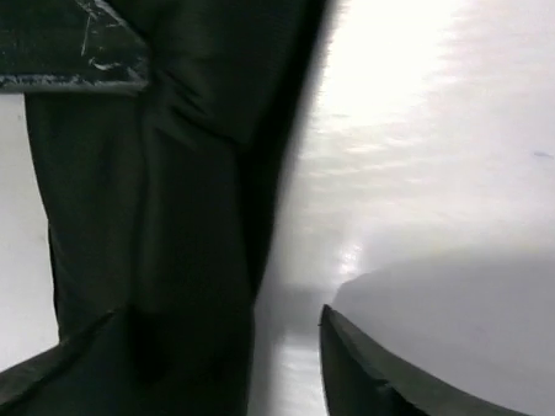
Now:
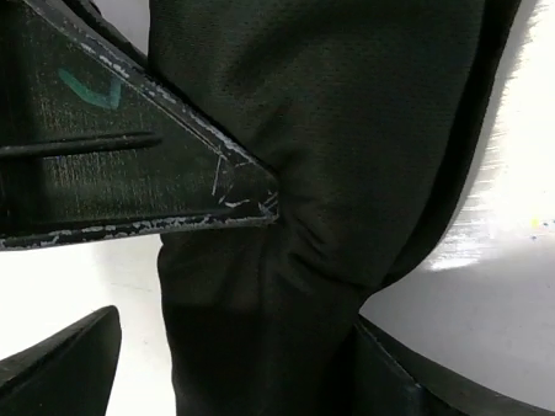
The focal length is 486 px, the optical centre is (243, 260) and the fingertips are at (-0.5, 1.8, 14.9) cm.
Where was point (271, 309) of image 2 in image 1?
[156, 167]
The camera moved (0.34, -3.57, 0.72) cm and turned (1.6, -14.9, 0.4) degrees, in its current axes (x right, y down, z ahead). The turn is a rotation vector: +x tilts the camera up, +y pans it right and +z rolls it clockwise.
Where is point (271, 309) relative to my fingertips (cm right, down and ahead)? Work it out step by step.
In image 1: (156, 167)
Lens distortion: small
Without the rotation = (156, 167) rotated by (-1.6, 14.9, -0.4) degrees = (283, 182)
Shift in y = 182 - 309 = -127 px
Pixels from centre = 182 - 260 = -78 px
Depth = (focal length * move down - pixels from centre * move ahead) / shift = (486 * (-3.57) - (-78) * 0.72) / (-127) = (-1735.02 - (-56.16)) / (-127) = -1678.86 / (-127) = 13.2 cm
Right of the camera = (x - centre x) * depth / focal length = (271 - 243) * 13.2 / 486 = 0.8 cm
Down from the camera = (y - centre y) * depth / focal length = (309 - 260) * 13.2 / 486 = 1.3 cm
From the fingertips = (right, down, depth) - fingertips = (0.8, 1.3, 13.2) - (-0.5, 1.8, 14.9) = (1.3, -0.5, -1.7) cm
Would the fingertips close on that exact spot? maybe
